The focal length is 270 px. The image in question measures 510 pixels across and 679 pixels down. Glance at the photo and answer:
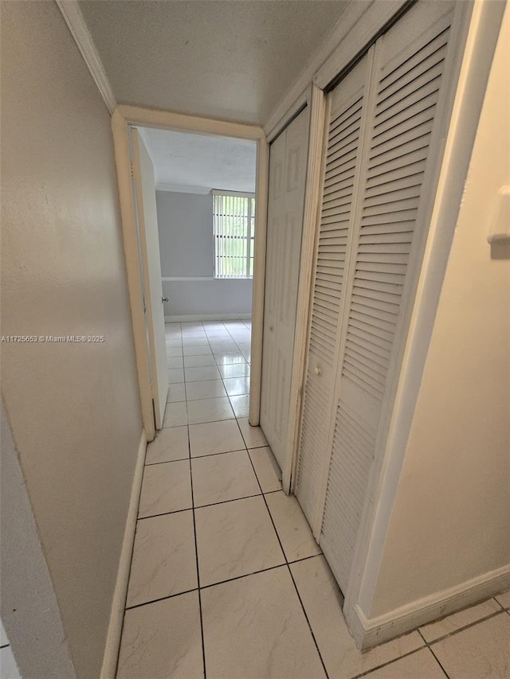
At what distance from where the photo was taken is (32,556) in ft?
1.93

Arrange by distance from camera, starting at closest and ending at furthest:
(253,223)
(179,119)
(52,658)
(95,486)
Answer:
(52,658) → (95,486) → (179,119) → (253,223)

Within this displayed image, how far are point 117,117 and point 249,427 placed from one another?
2200 millimetres

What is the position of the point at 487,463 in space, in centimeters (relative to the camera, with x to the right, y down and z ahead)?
(76, 41, 90)

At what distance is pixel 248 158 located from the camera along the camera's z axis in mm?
2898

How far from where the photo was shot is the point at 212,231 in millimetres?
4910

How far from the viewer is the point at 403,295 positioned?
74cm

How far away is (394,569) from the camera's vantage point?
0.94 meters

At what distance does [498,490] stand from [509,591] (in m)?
0.70

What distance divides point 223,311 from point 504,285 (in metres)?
4.94

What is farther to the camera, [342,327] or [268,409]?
[268,409]

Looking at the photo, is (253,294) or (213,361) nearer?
(253,294)

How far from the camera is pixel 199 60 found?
1101mm

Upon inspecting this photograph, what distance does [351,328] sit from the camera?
1011mm

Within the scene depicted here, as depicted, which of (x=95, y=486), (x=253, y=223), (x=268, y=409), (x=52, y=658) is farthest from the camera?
(x=253, y=223)

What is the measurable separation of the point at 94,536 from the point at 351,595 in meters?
0.97

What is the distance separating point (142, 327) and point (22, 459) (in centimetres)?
137

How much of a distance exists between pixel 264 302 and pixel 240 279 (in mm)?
3526

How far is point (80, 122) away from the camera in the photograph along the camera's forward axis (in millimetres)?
1005

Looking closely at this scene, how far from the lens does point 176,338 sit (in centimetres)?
431

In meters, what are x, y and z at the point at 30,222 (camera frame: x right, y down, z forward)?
(-0.51, -0.27, 0.63)

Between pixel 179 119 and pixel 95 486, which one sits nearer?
pixel 95 486

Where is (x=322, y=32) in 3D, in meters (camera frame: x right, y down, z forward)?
(0.23, -1.07, 0.96)
